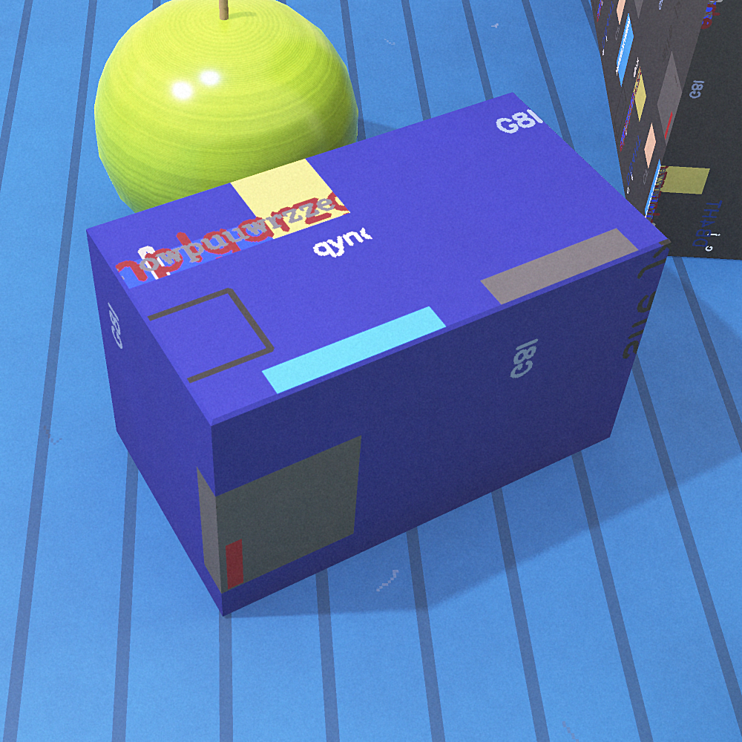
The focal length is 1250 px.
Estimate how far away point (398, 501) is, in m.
0.301
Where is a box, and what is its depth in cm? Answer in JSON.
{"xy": [369, 337], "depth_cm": 25.9}
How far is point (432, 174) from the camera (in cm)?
29.5
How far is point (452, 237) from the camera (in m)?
0.281
